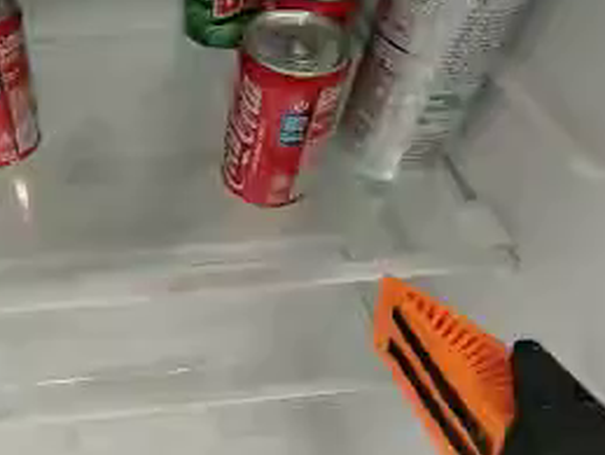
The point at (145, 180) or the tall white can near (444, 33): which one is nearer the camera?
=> The tall white can near (444, 33).
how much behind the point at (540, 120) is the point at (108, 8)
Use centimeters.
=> By about 10.4 cm.
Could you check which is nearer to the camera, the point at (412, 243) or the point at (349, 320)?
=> It's the point at (412, 243).
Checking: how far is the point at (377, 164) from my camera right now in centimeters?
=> The camera is 36.7 cm from the point at (377, 164).
